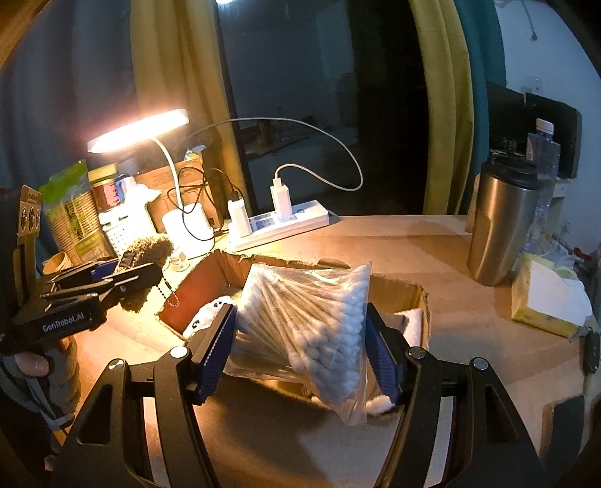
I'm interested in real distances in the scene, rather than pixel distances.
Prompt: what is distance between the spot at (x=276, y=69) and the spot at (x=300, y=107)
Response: 14.6 centimeters

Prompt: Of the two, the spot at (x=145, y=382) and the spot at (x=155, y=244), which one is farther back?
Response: The spot at (x=155, y=244)

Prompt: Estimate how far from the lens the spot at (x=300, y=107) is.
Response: 60.0 centimeters

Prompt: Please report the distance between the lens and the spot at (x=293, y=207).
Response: 46.9 centimeters

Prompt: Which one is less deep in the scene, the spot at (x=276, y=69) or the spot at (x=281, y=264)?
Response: The spot at (x=281, y=264)

